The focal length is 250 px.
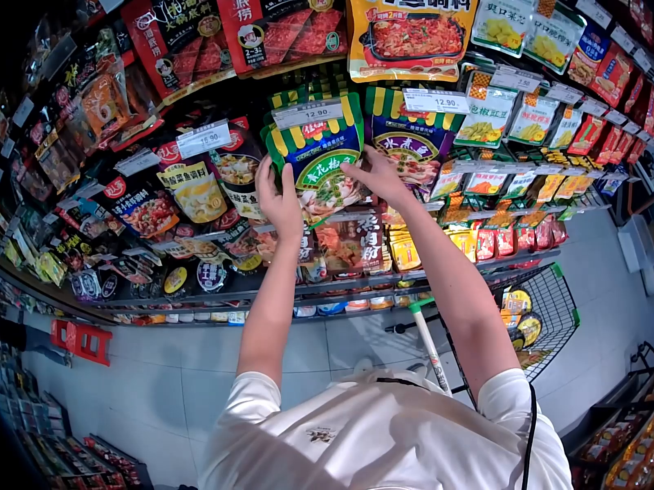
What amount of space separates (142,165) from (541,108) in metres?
0.802

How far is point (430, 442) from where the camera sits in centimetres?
19.7

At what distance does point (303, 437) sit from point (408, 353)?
1.579 meters

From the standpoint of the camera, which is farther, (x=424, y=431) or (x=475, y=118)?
(x=475, y=118)

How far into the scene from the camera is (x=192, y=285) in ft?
3.895

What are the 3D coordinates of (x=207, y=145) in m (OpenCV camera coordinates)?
(-0.189, -0.156, 0.340)

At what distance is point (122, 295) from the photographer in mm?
1382

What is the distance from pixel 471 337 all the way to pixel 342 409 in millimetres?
216

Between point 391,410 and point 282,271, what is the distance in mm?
301

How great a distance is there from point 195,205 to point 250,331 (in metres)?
0.367

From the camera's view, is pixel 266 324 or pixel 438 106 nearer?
pixel 438 106

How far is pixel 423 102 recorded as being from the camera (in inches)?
11.50

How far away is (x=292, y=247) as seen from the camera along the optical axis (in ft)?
1.464

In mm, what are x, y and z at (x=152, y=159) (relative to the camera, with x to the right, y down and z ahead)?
(-326, -157, 362)

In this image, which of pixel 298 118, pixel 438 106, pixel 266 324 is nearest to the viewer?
pixel 438 106

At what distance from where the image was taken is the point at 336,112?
1.105 ft

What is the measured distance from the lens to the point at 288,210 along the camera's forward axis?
1.381 ft

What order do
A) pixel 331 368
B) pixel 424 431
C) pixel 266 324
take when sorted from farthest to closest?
1. pixel 331 368
2. pixel 266 324
3. pixel 424 431

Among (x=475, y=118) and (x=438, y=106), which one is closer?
(x=438, y=106)

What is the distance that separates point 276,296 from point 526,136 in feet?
2.093

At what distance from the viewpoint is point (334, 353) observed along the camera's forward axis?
1700mm

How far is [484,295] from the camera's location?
304mm

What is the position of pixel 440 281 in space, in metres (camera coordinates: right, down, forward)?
(0.174, 0.057, 0.357)
